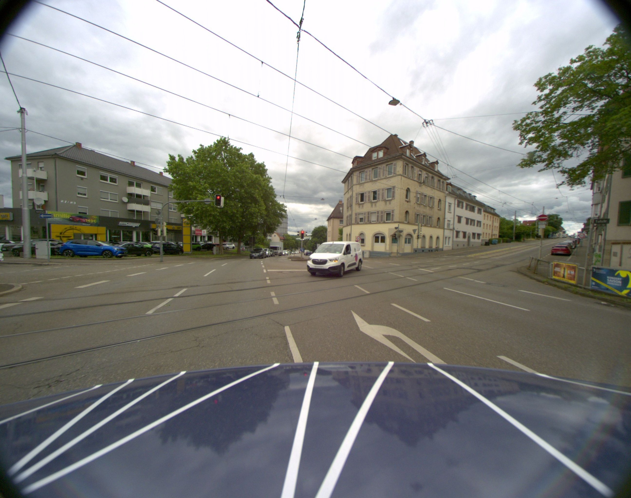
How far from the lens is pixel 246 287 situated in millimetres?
8890

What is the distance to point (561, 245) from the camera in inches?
1192

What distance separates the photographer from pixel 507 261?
23025mm

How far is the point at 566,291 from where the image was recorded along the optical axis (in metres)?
9.60

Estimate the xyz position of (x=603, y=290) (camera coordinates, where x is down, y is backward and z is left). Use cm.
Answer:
(150, -848, -1097)

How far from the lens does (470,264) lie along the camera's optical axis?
19.4 meters

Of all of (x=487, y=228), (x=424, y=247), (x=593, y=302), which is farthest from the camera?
(x=487, y=228)

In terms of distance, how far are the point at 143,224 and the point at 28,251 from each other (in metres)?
20.2

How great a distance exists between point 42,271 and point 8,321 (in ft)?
39.1

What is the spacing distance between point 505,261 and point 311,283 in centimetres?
2383

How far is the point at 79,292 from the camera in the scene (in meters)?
7.58

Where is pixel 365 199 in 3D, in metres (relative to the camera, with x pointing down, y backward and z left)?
(-7.76, -32.98, -7.30)

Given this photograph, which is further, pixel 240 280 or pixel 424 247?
pixel 424 247

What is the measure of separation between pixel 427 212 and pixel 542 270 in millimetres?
19244

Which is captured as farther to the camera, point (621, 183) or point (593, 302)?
point (621, 183)

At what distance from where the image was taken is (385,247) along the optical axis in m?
30.7

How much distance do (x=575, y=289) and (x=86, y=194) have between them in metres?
51.6

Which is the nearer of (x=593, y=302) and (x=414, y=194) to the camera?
(x=593, y=302)

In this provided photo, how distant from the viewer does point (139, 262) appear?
18.8 m

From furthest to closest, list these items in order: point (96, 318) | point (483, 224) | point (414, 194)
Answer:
1. point (483, 224)
2. point (414, 194)
3. point (96, 318)

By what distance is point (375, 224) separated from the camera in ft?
105

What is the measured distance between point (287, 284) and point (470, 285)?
8.52m

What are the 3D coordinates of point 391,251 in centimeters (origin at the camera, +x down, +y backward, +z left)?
(-7, -3001, -1018)
